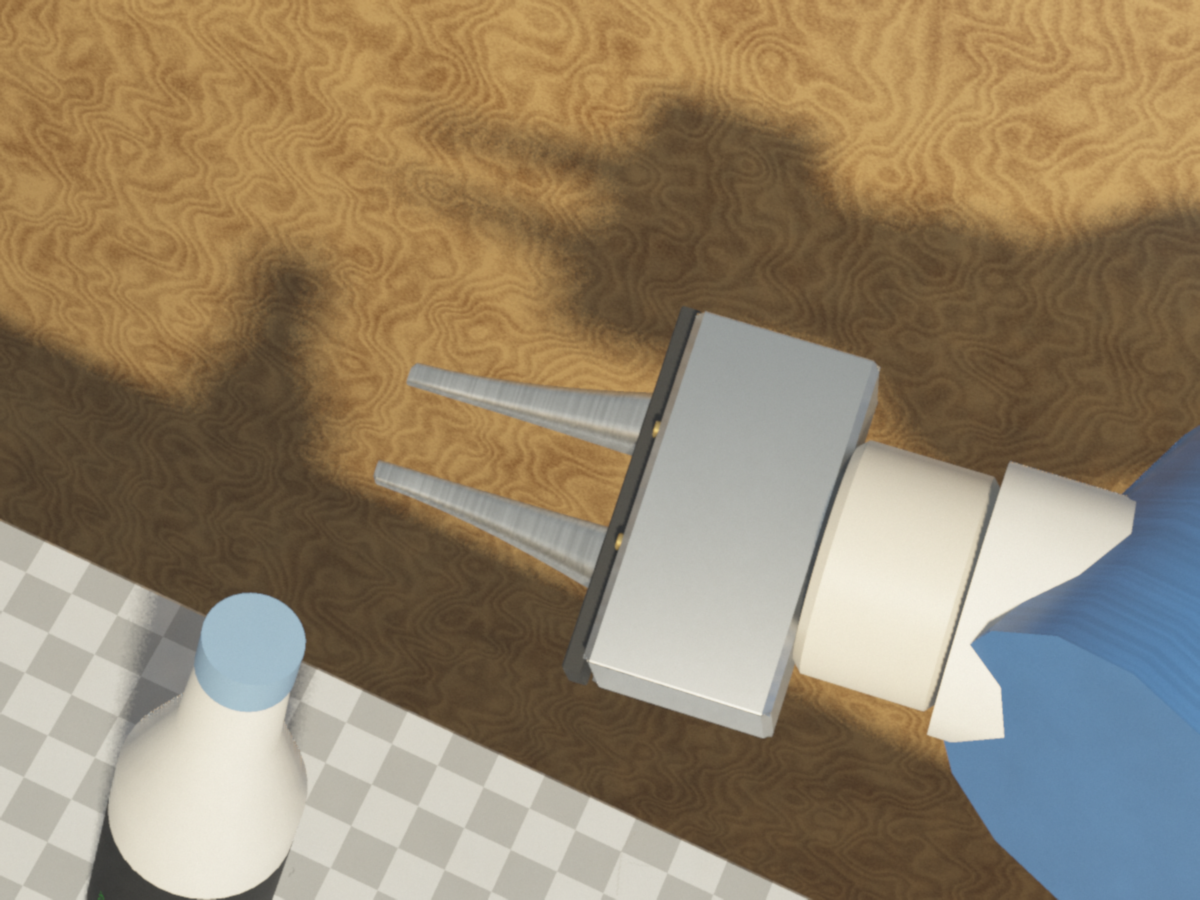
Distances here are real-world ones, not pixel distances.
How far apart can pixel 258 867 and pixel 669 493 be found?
19.7 centimetres

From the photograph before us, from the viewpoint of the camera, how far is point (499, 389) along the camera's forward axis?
0.890 metres

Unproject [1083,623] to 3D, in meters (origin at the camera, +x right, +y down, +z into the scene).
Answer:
(0.126, 0.045, 0.806)

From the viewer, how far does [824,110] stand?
1130mm

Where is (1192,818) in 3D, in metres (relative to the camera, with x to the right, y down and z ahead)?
(0.155, 0.096, 0.807)

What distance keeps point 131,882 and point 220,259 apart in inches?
16.75

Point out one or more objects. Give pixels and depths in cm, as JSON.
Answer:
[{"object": "bottle", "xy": [211, 770], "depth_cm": 92.1}]

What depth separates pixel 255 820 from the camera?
0.940 meters

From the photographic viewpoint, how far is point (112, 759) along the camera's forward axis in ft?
3.641

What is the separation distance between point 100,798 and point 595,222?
0.305 m

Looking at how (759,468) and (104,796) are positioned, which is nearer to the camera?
(759,468)

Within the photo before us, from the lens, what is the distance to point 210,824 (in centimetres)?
93.5

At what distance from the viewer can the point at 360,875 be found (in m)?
1.108

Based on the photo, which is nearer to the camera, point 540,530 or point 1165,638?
point 1165,638

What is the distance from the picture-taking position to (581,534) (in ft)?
2.864

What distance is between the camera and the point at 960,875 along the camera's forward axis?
4.922ft

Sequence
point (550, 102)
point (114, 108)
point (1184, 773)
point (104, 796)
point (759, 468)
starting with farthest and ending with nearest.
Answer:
point (114, 108), point (550, 102), point (104, 796), point (759, 468), point (1184, 773)

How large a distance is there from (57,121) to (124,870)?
43.7 cm
